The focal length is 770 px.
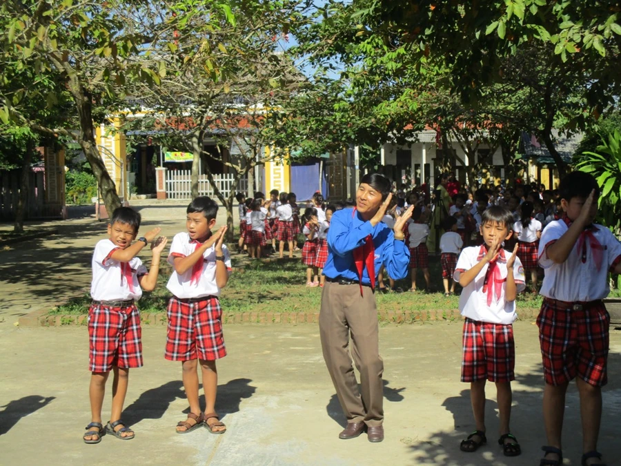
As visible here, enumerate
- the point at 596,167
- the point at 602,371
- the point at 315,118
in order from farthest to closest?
1. the point at 315,118
2. the point at 596,167
3. the point at 602,371

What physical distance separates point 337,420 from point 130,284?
1804 millimetres

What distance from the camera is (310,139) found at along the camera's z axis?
15469mm

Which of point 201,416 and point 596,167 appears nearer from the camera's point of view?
point 201,416

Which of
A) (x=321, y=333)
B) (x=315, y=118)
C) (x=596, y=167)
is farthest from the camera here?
(x=315, y=118)

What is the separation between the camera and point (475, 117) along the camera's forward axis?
52.4 ft

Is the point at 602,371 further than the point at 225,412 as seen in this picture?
No

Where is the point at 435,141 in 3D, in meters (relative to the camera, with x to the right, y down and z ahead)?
(4.91, -3.59, 30.30)

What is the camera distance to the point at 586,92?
6.86 meters

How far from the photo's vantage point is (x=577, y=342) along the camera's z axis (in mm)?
4527

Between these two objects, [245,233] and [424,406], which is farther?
[245,233]

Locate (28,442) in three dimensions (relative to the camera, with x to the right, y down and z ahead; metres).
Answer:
(-1.92, 1.43, 5.23)

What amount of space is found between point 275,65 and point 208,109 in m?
1.37

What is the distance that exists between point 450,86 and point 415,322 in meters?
3.07

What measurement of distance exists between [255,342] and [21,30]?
413cm

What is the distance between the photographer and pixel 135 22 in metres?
10.4

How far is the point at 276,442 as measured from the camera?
5188 mm

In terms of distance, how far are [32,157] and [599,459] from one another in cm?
2544

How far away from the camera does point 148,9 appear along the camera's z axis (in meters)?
10.6

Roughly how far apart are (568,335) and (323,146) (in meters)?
11.5

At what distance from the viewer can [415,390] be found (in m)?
6.46

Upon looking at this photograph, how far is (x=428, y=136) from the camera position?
103 feet

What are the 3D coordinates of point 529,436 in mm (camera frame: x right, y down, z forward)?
(1493, 1387, 5238)
